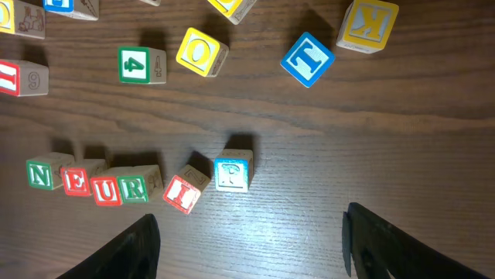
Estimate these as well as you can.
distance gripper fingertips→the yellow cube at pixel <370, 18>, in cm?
Around 17 cm
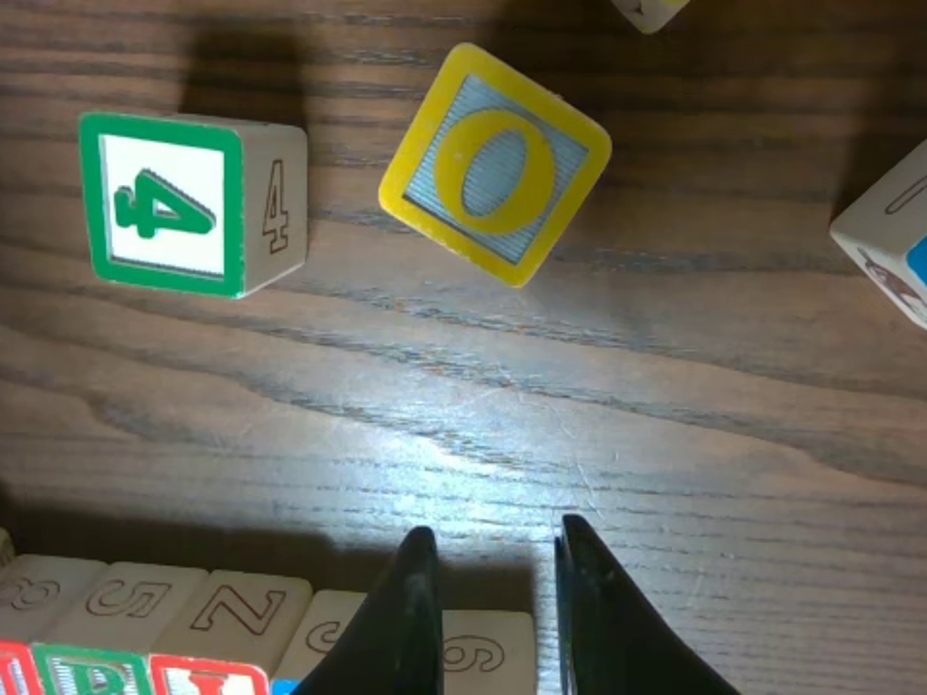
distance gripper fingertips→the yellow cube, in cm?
Around 7 cm
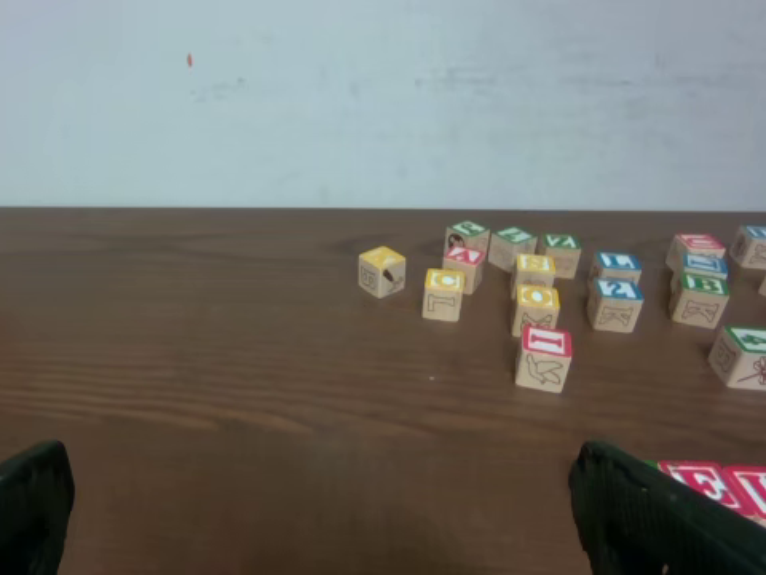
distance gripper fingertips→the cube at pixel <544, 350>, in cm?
Around 28 cm
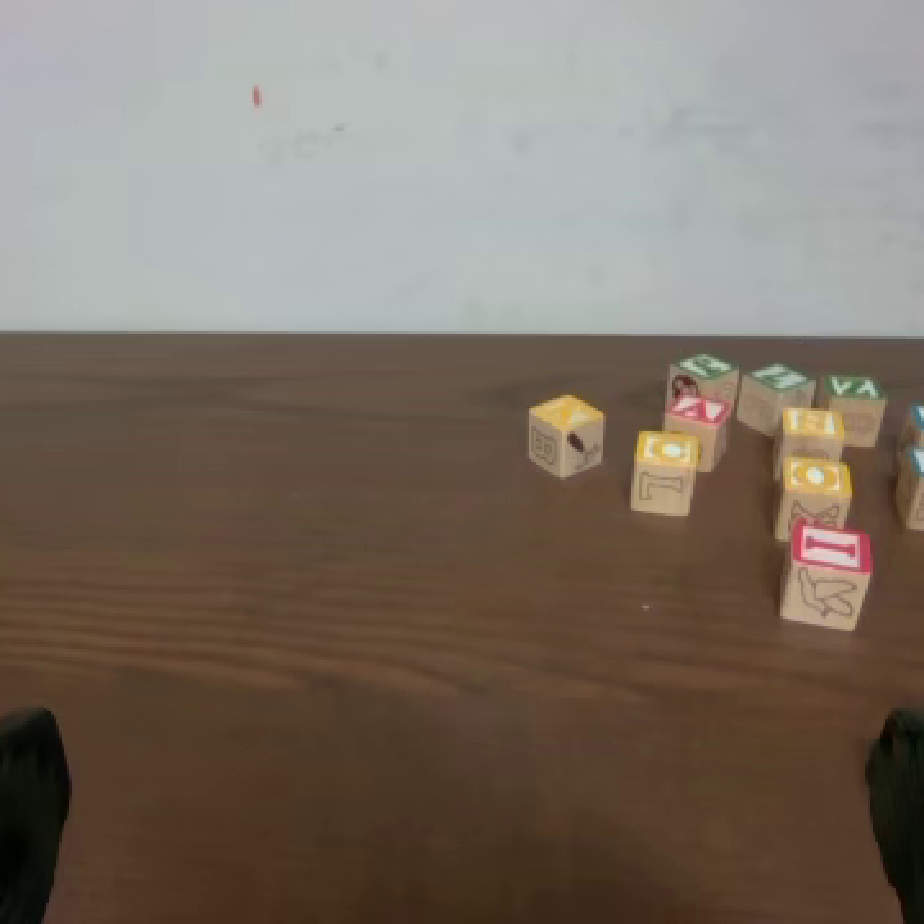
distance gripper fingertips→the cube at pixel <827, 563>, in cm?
Around 28 cm
